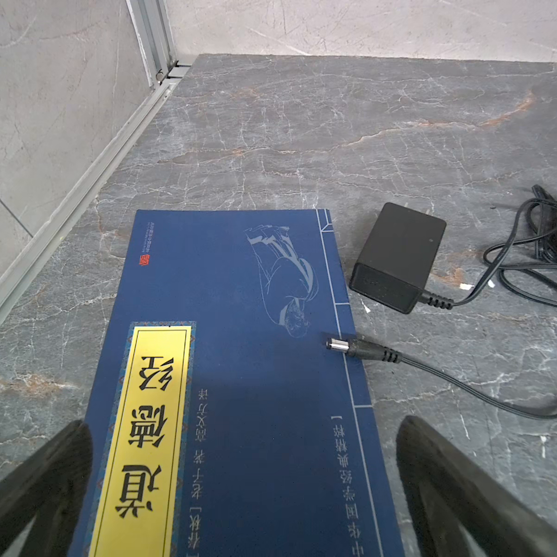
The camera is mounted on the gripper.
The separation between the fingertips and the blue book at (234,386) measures 0.053 m.
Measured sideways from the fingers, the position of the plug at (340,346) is 0.048 m to the right.
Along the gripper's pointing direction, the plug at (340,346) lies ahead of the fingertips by 0.056 m.
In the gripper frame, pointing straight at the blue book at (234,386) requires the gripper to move down.
